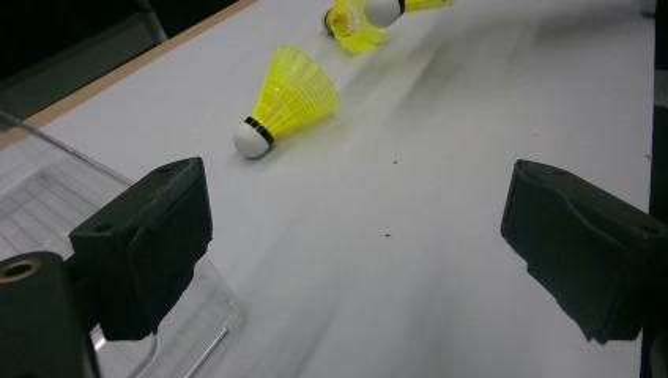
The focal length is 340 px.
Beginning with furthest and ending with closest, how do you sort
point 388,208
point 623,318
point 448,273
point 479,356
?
point 388,208, point 448,273, point 479,356, point 623,318

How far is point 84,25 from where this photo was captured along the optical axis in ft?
4.63

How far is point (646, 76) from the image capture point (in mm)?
260

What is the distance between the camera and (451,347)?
0.15 meters

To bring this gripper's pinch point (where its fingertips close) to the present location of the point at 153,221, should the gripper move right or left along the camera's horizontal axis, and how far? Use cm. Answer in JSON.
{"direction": "left", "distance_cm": 4.3}

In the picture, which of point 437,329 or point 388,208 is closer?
point 437,329

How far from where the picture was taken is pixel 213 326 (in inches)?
6.75

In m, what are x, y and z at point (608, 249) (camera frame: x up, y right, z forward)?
(-0.011, 0.051, 0.063)

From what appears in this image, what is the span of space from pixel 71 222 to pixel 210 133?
0.12 m

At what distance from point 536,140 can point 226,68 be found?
321mm

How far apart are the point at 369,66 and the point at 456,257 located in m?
0.23

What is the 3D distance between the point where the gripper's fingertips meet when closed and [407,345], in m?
0.09

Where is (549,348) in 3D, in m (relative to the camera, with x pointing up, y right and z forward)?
(-0.067, 0.090, 0.142)

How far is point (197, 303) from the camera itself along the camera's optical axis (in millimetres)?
182

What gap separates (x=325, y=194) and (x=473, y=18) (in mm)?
298

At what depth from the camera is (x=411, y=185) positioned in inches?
8.62

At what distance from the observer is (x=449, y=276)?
0.564 feet

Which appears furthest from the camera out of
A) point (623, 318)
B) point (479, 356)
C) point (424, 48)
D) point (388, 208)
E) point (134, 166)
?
point (424, 48)

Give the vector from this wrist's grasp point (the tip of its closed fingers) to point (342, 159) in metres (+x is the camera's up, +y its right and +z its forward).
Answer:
(0.016, 0.001, 0.138)

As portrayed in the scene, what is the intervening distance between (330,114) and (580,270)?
240mm

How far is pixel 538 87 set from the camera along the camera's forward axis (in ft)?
0.89

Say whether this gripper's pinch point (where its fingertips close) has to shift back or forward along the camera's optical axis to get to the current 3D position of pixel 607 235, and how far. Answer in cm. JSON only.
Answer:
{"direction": "back", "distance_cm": 4.4}

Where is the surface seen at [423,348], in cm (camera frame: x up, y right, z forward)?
(-7.0, 3.9, 15.0)

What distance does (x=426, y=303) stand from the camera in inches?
6.45

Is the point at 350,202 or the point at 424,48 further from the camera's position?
the point at 424,48

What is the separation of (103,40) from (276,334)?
1.79 metres
